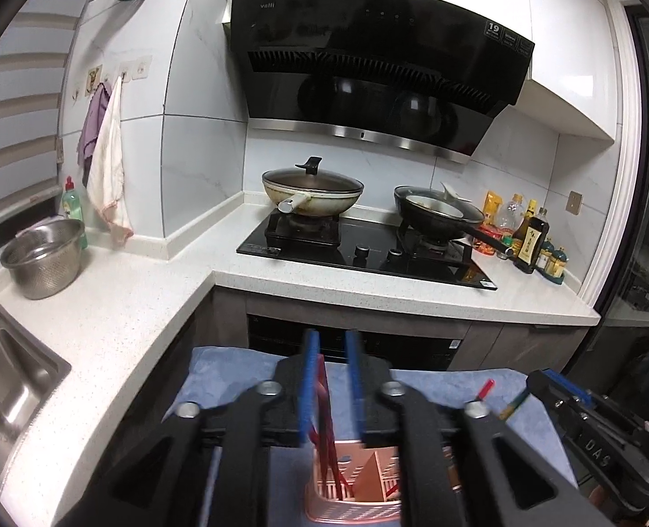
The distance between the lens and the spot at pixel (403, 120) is 84.5 centimetres.
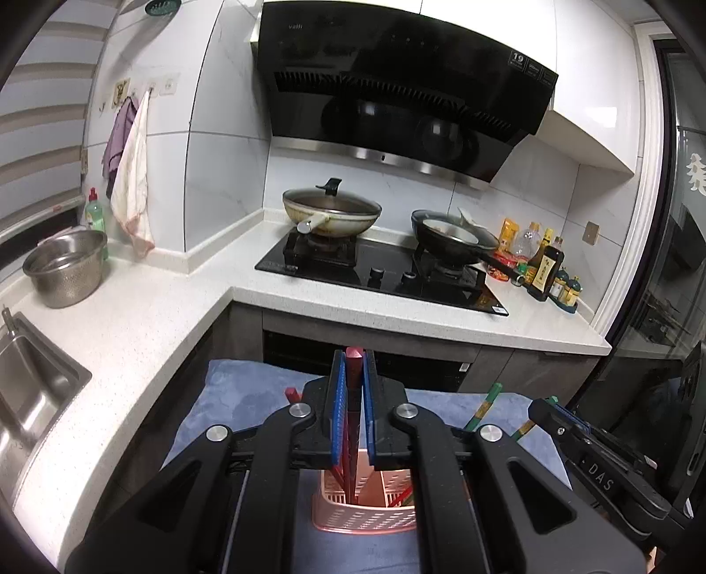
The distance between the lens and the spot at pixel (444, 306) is 72.6 centimetres.
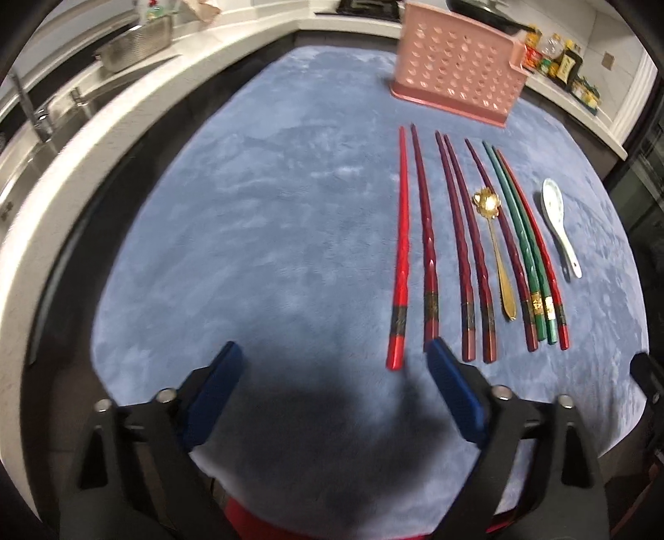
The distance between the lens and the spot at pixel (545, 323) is 15.3 centimetres.
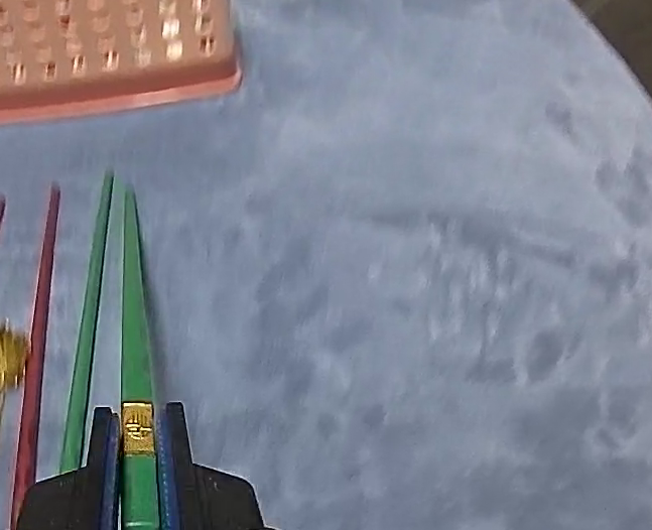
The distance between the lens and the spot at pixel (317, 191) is 31.3 centimetres.
